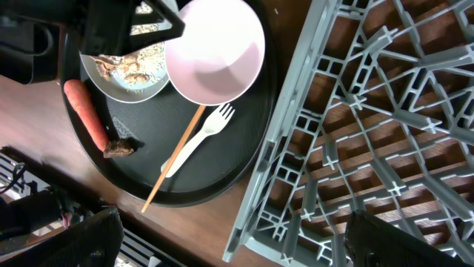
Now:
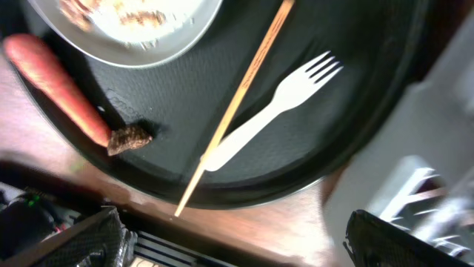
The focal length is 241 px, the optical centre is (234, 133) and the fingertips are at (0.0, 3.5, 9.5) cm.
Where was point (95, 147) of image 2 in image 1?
[98, 153]
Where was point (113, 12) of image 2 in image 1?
[123, 72]
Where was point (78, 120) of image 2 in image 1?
[91, 132]
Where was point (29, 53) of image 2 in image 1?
[74, 89]
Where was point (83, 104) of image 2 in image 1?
[96, 123]
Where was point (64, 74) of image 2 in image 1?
[90, 104]
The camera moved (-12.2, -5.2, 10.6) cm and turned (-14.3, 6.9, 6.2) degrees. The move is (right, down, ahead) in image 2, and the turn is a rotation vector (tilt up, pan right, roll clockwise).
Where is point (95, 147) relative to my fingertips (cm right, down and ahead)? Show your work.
Match in image 1: (98, 153)
Lens distortion: small
Corrected for the turn = (98, 153) rotated by (14.3, -6.9, -6.2) degrees = (56, 109)
Disparity in x = 56 − 95 = -39 px
Pixels from centre = 56 − 234 = -178 px
Depth = (focal length × move right − pixels from centre × move ahead) / disparity = (241 × (-12.2) − (-178) × 10.6) / (-39) = (-2940.2 − (-1886.8)) / (-39) = -1053.4 / (-39) = 27.0 cm
Right of the camera ≈ -15.8 cm
Down from the camera ≈ 1.6 cm
From the fingertips = (right, down, depth) − fingertips = (-15.8, 1.6, 27.0) − (0.0, 3.5, 9.5) = (-15.8, -1.9, 17.5) cm
Is that point where the fingertips would close? no
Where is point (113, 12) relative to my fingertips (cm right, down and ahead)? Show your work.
Match in image 1: (123, 72)
Lens distortion: small
Corrected for the turn = (123, 72) rotated by (14.3, -6.9, -6.2) degrees = (61, 12)
Disparity in x = 61 − 113 = -52 px
Pixels from centre = 61 − 234 = -173 px
Depth = (focal length × move right − pixels from centre × move ahead) / disparity = (241 × (-12.2) − (-173) × 10.6) / (-52) = (-2940.2 − (-1833.8)) / (-52) = -1106.4 / (-52) = 21.3 cm
Right of the camera = (x − centre x) × depth / focal length = (113 − 234) × 21.3 / 241 = -10.7 cm
Down from the camera = (y − centre y) × depth / focal length = (12 − 133) × 21.3 / 241 = -10.7 cm
From the fingertips = (right, down, depth) − fingertips = (-10.7, -10.7, 21.3) − (0.0, 3.5, 9.5) = (-10.7, -14.2, 11.8) cm
Is that point where the fingertips would close? no
